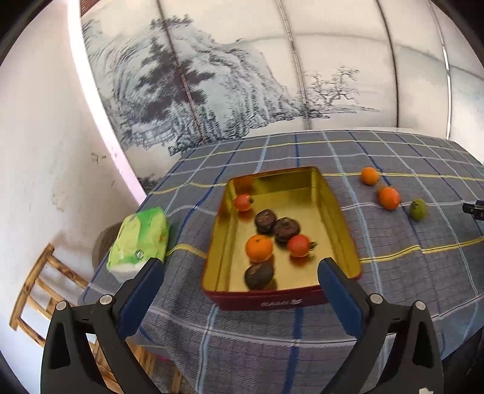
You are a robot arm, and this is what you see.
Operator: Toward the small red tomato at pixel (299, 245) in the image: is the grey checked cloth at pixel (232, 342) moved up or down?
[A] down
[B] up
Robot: B
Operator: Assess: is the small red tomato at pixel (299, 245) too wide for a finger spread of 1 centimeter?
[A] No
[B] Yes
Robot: B
